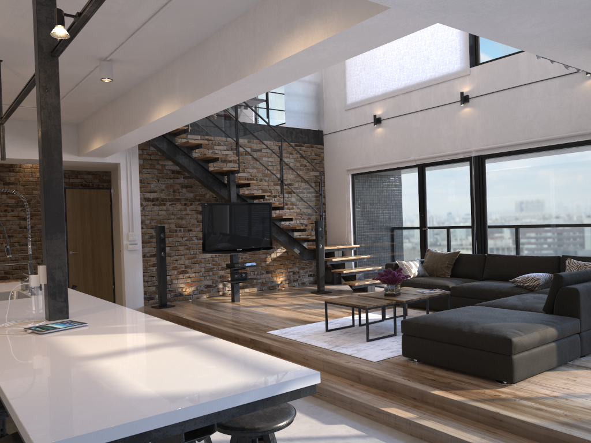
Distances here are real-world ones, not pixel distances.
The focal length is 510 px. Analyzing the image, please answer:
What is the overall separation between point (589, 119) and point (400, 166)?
2995 mm

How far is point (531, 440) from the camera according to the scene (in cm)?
291

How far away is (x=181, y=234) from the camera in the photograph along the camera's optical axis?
8.14m

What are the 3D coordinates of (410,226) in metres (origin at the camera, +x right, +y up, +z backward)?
(1.87, 0.04, -8.36)

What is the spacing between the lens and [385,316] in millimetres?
6183

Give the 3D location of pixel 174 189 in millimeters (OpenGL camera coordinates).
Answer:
(-1908, 630, -8074)

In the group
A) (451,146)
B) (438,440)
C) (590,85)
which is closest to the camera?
(438,440)

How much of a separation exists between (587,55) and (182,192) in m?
6.34

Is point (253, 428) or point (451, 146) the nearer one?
point (253, 428)

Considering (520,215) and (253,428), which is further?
(520,215)

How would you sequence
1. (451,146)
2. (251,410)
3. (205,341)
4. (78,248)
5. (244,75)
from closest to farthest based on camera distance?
(251,410) < (205,341) < (244,75) < (451,146) < (78,248)

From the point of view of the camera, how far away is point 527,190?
677 cm

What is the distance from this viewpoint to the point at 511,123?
22.4 ft

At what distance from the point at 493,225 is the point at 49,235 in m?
6.05

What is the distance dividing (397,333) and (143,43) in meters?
3.61

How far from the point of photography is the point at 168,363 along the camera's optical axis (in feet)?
5.86

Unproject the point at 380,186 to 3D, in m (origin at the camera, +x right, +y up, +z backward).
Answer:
(1.46, 0.75, -8.86)

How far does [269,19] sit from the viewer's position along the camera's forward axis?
335 centimetres

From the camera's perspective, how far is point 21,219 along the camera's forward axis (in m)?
8.34

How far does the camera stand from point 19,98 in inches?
140

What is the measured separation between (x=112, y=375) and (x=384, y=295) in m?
4.19

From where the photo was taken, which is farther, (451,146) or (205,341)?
(451,146)

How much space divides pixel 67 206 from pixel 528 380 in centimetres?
770
